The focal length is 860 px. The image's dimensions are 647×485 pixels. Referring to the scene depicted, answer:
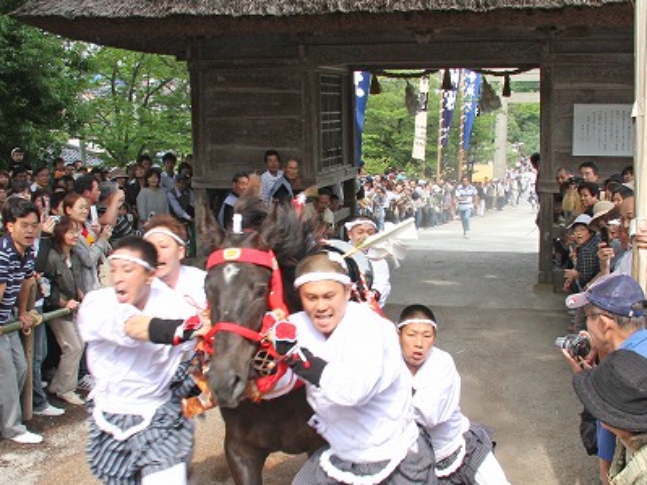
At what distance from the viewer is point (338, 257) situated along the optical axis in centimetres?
389

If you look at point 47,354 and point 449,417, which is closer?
point 449,417

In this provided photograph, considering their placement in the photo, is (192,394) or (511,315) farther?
(511,315)

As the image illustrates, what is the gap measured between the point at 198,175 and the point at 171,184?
1.28 m

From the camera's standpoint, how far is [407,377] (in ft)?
11.6

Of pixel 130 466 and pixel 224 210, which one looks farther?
pixel 224 210

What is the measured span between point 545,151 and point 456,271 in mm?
2366

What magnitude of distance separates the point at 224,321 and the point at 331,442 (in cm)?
66

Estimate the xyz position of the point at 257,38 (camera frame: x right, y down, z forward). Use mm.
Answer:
(-901, -2767, 11840)

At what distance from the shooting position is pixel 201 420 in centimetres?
660

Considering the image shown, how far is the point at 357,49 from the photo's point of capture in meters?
11.9

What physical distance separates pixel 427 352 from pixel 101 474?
163 cm

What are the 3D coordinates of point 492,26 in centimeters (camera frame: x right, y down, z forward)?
(199, -254, 1029)

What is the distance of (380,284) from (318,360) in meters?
2.79

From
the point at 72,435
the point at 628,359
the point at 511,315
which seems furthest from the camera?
the point at 511,315

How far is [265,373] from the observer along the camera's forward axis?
3.39 metres

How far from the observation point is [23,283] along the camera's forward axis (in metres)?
6.29

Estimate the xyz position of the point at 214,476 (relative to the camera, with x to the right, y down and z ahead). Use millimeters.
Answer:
(-707, 1521, 5570)

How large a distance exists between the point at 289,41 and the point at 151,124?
10.6 metres

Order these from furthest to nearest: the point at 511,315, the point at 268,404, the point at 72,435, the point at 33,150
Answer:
the point at 33,150 > the point at 511,315 > the point at 72,435 > the point at 268,404

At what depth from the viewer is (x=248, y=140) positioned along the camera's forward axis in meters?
12.0

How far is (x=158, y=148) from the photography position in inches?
875

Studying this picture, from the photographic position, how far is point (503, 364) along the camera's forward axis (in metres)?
8.07
